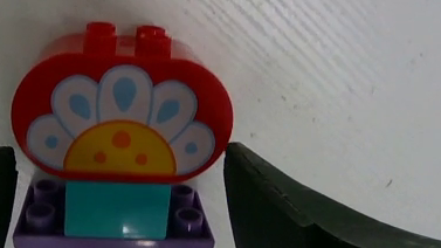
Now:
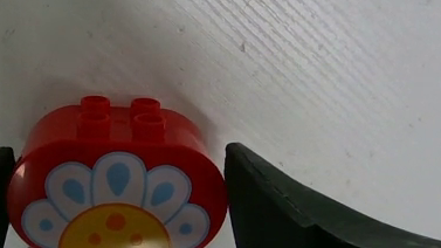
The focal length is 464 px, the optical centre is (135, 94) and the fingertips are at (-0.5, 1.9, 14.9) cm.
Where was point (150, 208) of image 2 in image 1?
[156, 125]
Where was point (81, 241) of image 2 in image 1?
[86, 159]
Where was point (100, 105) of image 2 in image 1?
[104, 29]
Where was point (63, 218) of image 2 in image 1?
[69, 134]
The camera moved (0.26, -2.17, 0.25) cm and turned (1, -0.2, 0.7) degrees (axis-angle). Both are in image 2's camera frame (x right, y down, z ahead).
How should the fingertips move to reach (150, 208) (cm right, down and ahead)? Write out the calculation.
Match in image 1: (156, 125)
Lens distortion: small
With the camera's turn undone = (156, 125) rotated by (-1, 0.2, -0.7) degrees = (158, 133)
Disparity in y = 133 − 208 = -75 px
Pixels from centre = 133 − 94 = 39 px
Depth = (focal length × move down − pixels from centre × move ahead) / disparity = (464 × (-2.17) − 39 × 0.25) / (-75) = (-1006.88 − 9.75) / (-75) = -1016.63 / (-75) = 13.6 cm
Right of the camera = (x − centre x) × depth / focal length = (150 − 135) × 13.6 / 464 = 0.4 cm
Down from the camera = (y − centre y) × depth / focal length = (208 − 94) × 13.6 / 464 = 3.3 cm
From the fingertips = (right, down, depth) − fingertips = (0.4, 3.3, 13.6) − (-0.5, 1.9, 14.9) = (0.9, 1.4, -1.3) cm
Between the fingers? yes
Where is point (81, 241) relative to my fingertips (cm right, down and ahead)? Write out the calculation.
Match in image 1: (86, 159)
Lens distortion: small
With the camera's turn undone = (86, 159) rotated by (-1, 0.2, -0.7) degrees = (88, 168)
Disparity in y = 168 − 241 = -73 px
Pixels from centre = 168 − 94 = 74 px
Depth = (focal length × move down − pixels from centre × move ahead) / disparity = (464 × (-2.17) − 74 × 0.25) / (-73) = (-1006.88 − 18.5) / (-73) = -1025.38 / (-73) = 14.0 cm
Right of the camera = (x − centre x) × depth / focal length = (81 − 135) × 14.0 / 464 = -1.6 cm
Down from the camera = (y − centre y) × depth / focal length = (241 − 94) × 14.0 / 464 = 4.4 cm
From the fingertips = (right, down, depth) − fingertips = (-1.6, 4.4, 14.0) − (-0.5, 1.9, 14.9) = (-1.1, 2.5, -0.9) cm
Between the fingers? maybe
